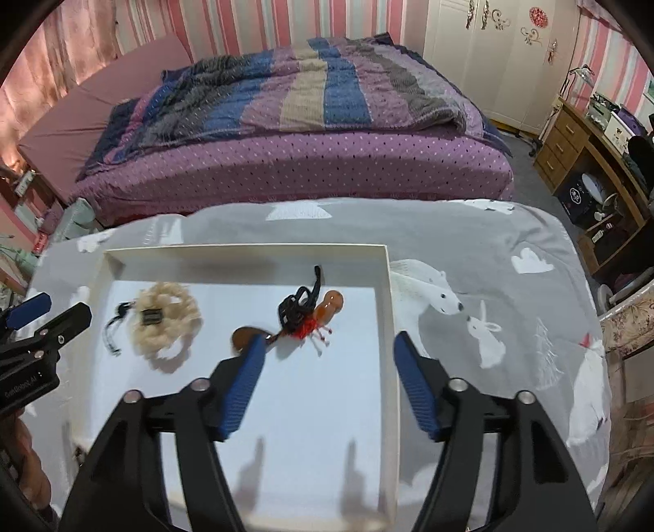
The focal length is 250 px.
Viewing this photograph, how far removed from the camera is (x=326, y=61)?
44.32 inches

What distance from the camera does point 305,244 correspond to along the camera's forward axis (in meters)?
0.22

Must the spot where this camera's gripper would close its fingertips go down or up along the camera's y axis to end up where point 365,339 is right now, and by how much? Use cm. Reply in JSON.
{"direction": "down", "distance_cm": 2.4}

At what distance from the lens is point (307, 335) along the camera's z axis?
8.28 inches

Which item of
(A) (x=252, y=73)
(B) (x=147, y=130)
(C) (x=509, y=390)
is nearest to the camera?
(C) (x=509, y=390)

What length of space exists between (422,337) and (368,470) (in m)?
0.12

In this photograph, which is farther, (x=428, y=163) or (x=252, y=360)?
(x=428, y=163)

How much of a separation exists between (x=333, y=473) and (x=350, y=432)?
40mm

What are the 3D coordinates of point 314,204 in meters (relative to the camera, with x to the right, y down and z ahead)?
(-0.016, -0.073, 0.280)

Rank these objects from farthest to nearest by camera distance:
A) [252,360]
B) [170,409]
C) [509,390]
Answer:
[509,390]
[252,360]
[170,409]

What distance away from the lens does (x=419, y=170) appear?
0.81 meters

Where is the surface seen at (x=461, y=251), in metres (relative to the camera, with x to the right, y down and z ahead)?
(0.145, -0.019, 0.246)

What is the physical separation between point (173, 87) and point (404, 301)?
1.73 meters

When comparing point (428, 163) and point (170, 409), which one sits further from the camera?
point (428, 163)

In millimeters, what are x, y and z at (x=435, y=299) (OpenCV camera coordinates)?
(101, 29, 221)

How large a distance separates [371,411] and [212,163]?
0.92m

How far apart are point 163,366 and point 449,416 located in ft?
0.80

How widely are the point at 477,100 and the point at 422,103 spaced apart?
1581 mm

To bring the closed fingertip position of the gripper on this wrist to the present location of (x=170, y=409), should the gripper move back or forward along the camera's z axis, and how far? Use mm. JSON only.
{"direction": "back", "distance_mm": 68}

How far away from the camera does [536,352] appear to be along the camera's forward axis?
0.19m

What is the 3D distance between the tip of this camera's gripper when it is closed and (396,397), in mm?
78

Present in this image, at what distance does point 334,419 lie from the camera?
177mm

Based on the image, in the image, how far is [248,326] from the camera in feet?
0.68

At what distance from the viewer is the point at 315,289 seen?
224mm

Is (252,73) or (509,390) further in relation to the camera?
(252,73)

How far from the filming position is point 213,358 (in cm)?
20.0

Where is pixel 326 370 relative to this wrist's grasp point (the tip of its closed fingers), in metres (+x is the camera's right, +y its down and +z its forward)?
(-0.002, 0.048, 0.068)
